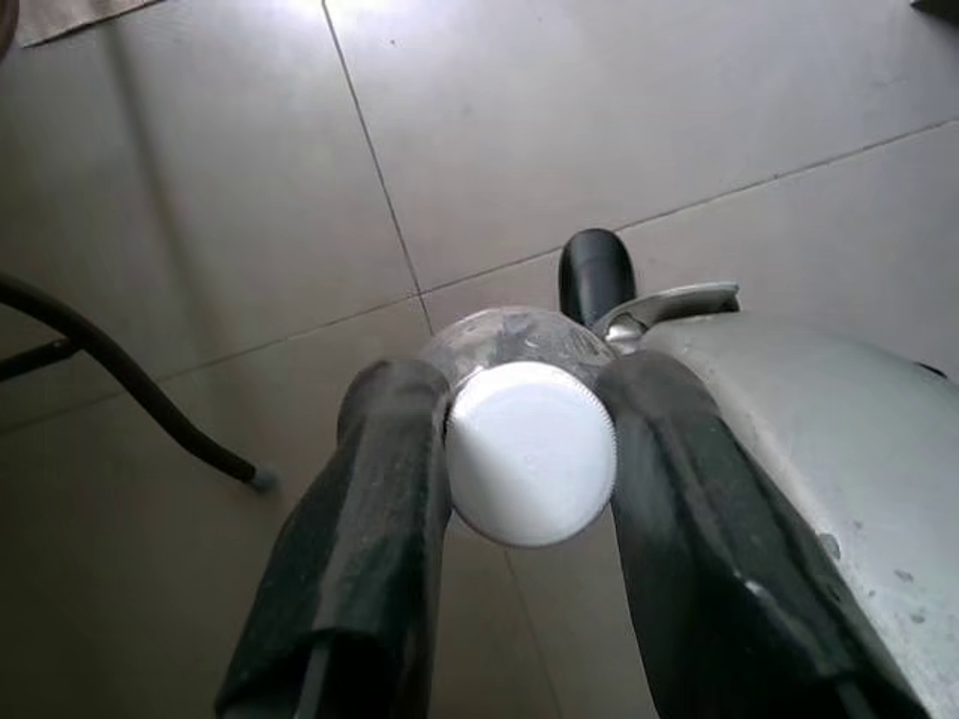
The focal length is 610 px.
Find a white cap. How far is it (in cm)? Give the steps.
Pixel: (531, 438)
Edge pixels: (531, 363), (531, 545)
Size in the image = 545 − 363 = 182 px
Actual size ≈ 2.8 cm
Distance from the camera = focal length × actual size ÷ size in the image = 610 × 2.8 ÷ 182 = 9.4 cm
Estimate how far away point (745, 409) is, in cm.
14.5
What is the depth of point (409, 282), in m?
0.615
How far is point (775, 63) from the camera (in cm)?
55.5
